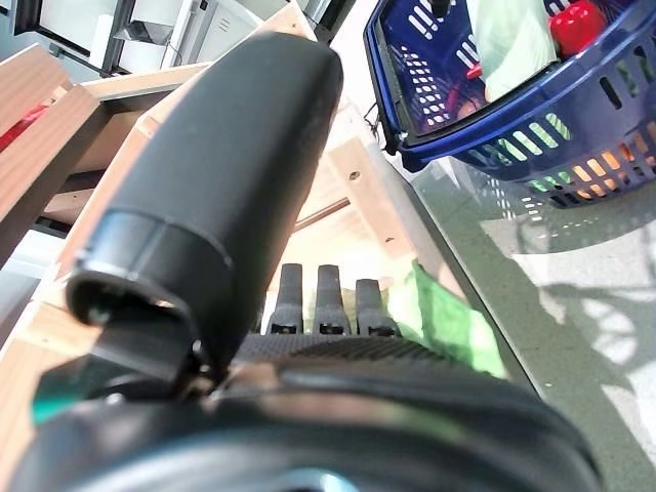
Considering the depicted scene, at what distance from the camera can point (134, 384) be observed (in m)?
0.049

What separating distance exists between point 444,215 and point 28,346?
688mm

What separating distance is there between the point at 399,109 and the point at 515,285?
0.342m

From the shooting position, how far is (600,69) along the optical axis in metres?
0.232

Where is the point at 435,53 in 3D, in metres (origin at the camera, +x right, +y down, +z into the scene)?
(0.248, -0.355, 0.569)

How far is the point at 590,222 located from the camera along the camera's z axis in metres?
0.447

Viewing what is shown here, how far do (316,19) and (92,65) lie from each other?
1.195m

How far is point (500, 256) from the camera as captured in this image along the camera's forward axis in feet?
1.755

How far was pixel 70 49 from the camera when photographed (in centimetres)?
169.1

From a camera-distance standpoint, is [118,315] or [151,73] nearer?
[118,315]

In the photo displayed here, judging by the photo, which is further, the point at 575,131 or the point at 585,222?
the point at 585,222

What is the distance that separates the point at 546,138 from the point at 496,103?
77mm

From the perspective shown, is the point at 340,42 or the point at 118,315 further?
the point at 340,42

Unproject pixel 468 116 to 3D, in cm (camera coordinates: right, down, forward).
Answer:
(16.4, -12.6, 30.0)

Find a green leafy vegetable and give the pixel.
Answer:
[451,319]

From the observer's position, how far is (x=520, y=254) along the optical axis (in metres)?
0.512

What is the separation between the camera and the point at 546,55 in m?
0.335

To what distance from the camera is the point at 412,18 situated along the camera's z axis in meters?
0.543
